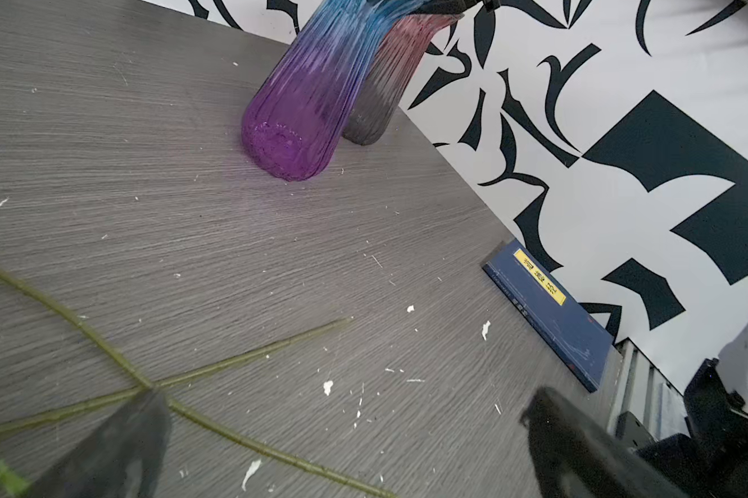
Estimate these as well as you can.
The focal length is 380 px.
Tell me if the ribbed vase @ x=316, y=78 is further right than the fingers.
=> No
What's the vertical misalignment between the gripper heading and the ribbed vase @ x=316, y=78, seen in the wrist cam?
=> Moving 2cm up aligns it.
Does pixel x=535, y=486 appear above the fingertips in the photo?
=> No.
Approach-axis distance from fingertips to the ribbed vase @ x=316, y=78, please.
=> 30cm ahead.
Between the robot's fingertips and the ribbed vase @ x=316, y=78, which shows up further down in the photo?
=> The robot's fingertips are further down in the photo.
